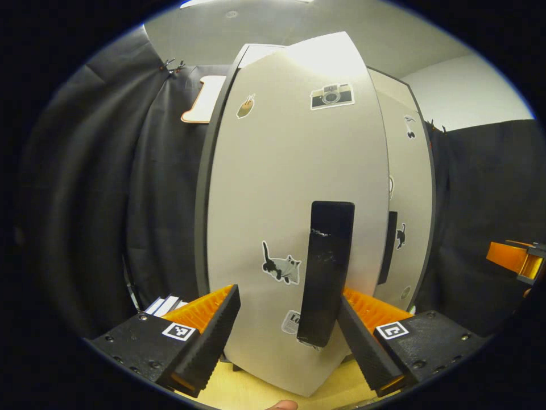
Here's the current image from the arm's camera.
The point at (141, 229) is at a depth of 18.1 inches.
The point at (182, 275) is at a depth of 20.4 inches.
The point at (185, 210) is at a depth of 20.7 inches.
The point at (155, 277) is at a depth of 18.7 inches.
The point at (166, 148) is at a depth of 19.5 inches.
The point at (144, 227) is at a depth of 18.3 inches.
